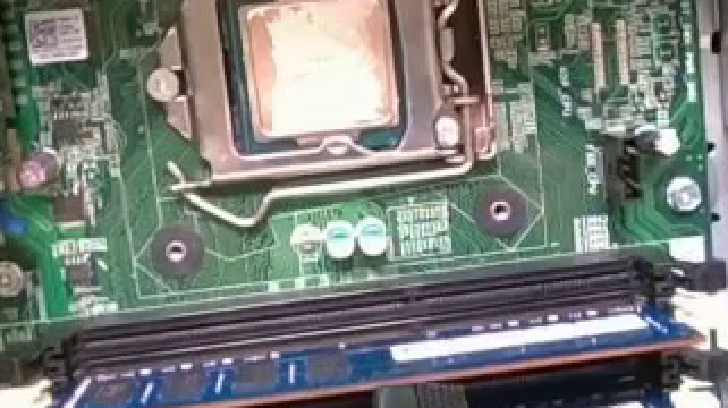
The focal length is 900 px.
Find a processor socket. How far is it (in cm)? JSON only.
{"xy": [341, 64], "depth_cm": 19.7}
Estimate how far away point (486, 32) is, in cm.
20.0
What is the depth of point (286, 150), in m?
0.200
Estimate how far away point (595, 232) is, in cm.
21.0
